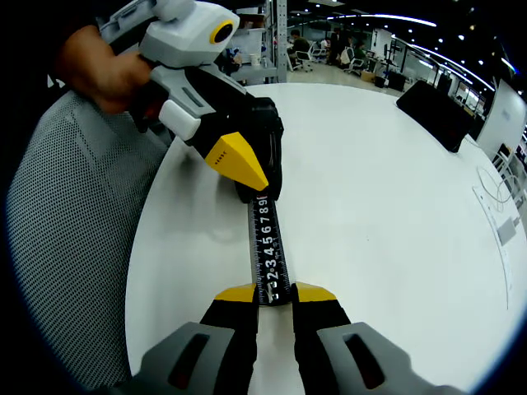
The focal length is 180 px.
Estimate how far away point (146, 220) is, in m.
0.165
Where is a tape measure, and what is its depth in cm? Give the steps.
Pixel: (268, 258)
Opposite edges: (251, 253), (283, 247)
Apparent span = √((283 - 251)² + (253 - 247)²) = 33 px
True span ≈ 2.5 cm
Depth = focal length · true span / apparent span = 180 · 2.5 / 33 = 13.6 cm
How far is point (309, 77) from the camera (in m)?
2.759
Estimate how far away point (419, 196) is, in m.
0.169
